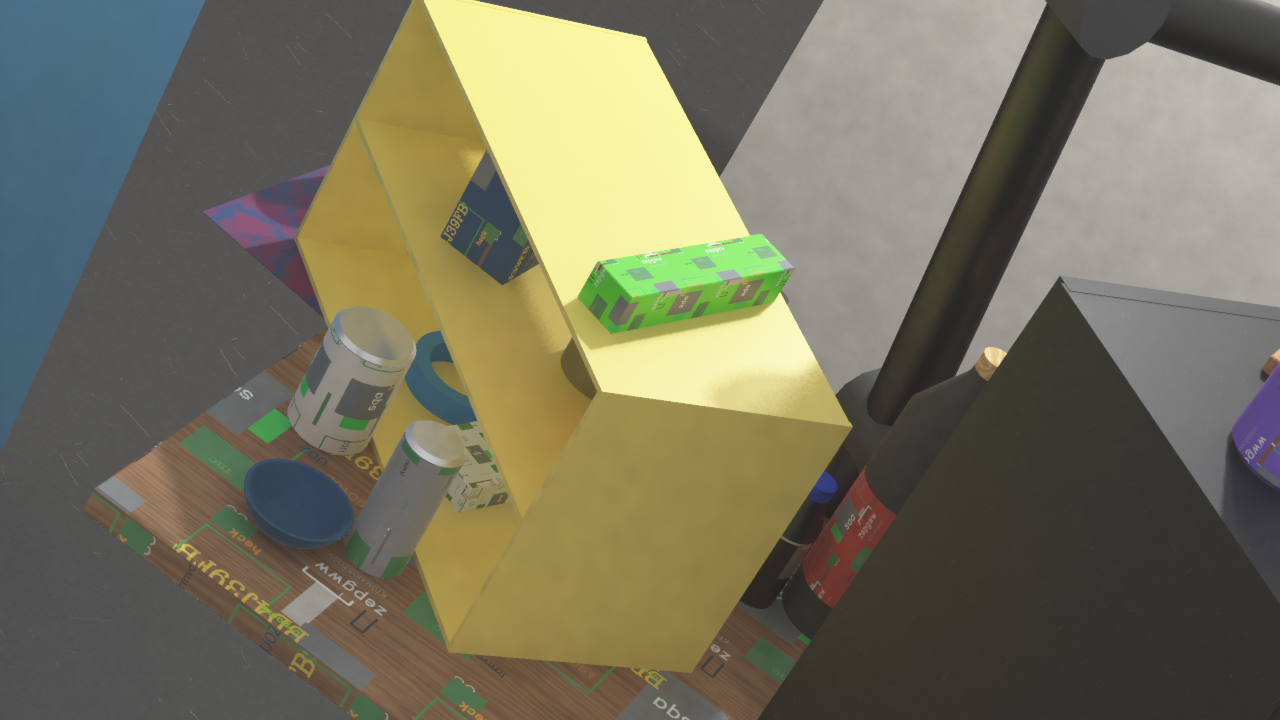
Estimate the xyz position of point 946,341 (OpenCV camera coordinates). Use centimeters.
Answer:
(26.3, -1.6, 258.2)

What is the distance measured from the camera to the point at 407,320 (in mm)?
2707

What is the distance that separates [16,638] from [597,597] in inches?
37.05

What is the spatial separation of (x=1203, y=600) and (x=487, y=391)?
641 millimetres

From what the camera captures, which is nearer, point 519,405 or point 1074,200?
point 519,405

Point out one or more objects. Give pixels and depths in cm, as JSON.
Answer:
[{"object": "can", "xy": [351, 380], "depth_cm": 246.7}]

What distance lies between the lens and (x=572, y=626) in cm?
241.9

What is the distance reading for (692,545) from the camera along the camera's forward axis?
2.398 metres

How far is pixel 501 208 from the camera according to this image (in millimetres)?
2530

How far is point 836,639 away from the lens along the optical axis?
7.865 ft

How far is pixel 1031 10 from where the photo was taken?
3.677m

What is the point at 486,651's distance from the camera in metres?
2.405

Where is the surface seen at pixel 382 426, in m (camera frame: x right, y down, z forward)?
(-0.220, 0.057, 2.569)

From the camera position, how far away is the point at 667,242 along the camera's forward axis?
2450 mm

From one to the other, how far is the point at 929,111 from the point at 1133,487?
169.9 centimetres

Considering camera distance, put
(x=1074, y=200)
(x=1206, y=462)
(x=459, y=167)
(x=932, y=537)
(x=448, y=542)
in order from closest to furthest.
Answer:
(x=1206, y=462)
(x=932, y=537)
(x=448, y=542)
(x=459, y=167)
(x=1074, y=200)

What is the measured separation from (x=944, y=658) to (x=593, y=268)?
401 millimetres
